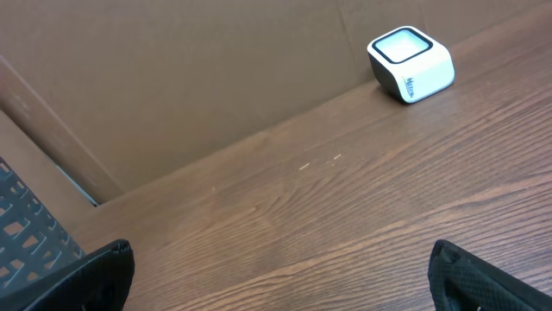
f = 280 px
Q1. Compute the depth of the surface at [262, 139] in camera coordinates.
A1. 58.9 centimeters.

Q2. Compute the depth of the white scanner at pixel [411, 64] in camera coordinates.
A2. 42.6 centimeters.

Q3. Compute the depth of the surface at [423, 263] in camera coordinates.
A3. 8.8 centimeters.

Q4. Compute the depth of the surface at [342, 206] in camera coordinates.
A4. 33.7 centimeters.

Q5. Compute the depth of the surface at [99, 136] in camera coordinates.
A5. 63.3 centimeters.

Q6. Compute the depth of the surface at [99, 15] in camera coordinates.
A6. 51.4 centimeters.

